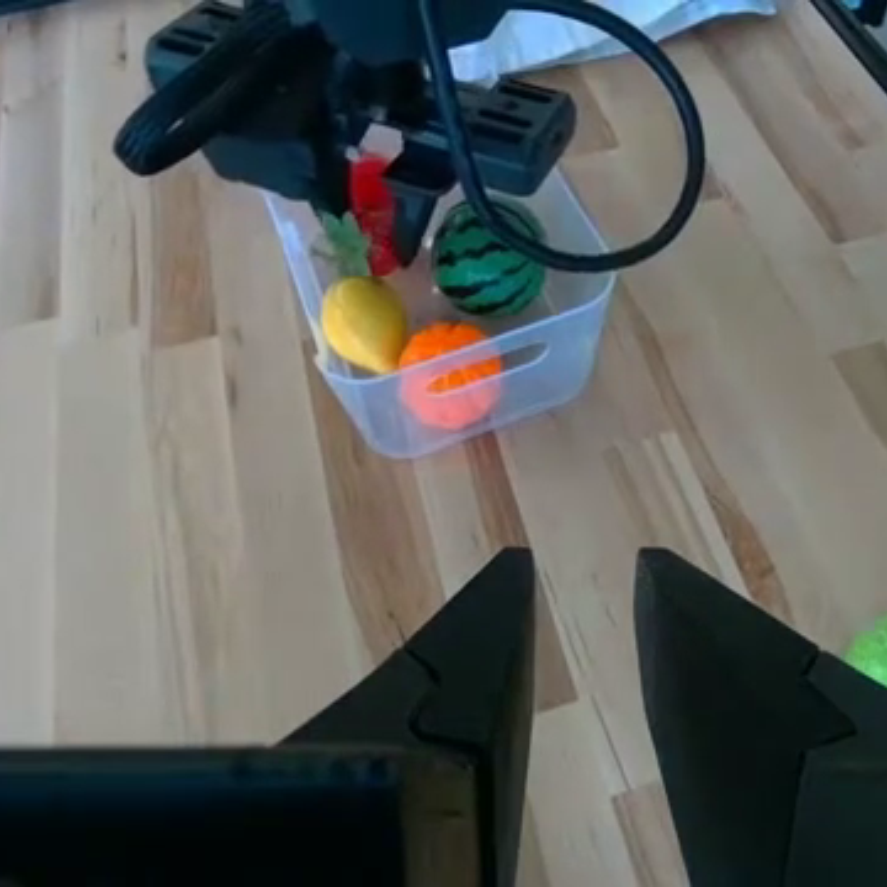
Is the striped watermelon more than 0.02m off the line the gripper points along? yes
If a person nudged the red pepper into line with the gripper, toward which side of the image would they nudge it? right
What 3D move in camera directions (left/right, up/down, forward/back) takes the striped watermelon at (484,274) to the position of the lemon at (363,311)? left 0.058m; down 0.021m; back 0.016m
